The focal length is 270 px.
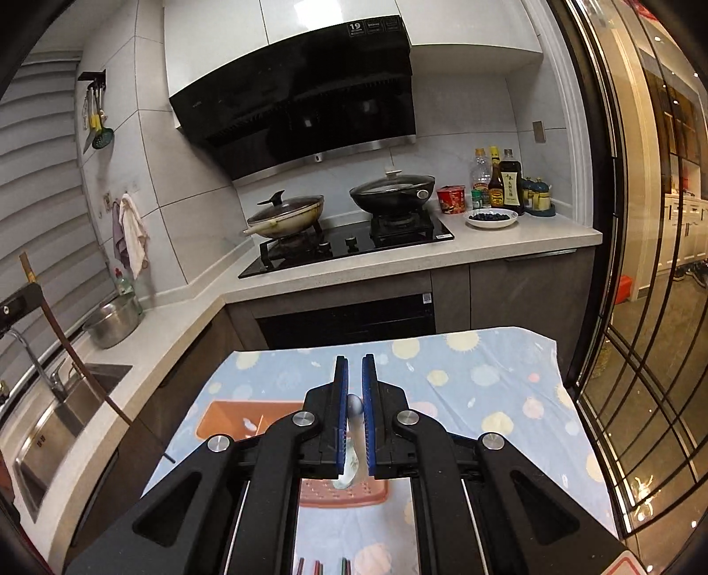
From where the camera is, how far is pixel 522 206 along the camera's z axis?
0.908 meters

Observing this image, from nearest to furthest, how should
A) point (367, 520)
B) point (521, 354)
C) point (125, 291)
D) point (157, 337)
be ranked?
point (367, 520), point (521, 354), point (157, 337), point (125, 291)

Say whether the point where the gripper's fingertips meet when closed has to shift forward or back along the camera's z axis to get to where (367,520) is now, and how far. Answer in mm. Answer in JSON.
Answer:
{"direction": "forward", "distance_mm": 113}

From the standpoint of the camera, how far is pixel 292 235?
108.1cm

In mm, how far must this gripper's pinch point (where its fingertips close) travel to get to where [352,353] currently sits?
391

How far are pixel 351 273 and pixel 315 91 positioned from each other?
0.653 meters

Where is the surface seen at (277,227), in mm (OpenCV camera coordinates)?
(-280, -251, 933)

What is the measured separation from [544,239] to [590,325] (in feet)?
1.638

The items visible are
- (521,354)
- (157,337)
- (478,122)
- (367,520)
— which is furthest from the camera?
(478,122)

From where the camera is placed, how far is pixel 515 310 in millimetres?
803

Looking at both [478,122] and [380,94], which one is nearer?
[380,94]

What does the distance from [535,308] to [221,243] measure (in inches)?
50.05

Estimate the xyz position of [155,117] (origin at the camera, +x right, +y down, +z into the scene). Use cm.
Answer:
(-74.0, -66.3, 63.5)

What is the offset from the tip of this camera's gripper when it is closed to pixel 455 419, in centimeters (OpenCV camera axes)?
(14.0, 13.8, 21.6)

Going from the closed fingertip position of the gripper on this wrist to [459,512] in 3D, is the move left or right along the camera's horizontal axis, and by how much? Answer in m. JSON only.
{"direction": "right", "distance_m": 0.019}

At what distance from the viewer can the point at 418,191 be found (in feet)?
2.771

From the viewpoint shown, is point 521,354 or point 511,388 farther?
point 521,354

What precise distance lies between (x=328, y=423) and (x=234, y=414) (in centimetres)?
26.0

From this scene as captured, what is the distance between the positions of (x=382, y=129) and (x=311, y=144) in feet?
1.033

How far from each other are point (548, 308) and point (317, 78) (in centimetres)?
112.3

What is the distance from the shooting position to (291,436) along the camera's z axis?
65 mm

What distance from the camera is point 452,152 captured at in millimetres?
1090

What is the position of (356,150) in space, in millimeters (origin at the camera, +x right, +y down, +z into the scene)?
(2, -645, 1082)

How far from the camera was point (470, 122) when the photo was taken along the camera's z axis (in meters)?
1.009

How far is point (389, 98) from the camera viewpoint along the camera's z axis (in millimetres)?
863

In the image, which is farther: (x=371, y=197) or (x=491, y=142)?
(x=491, y=142)

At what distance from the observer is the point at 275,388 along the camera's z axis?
47.7cm
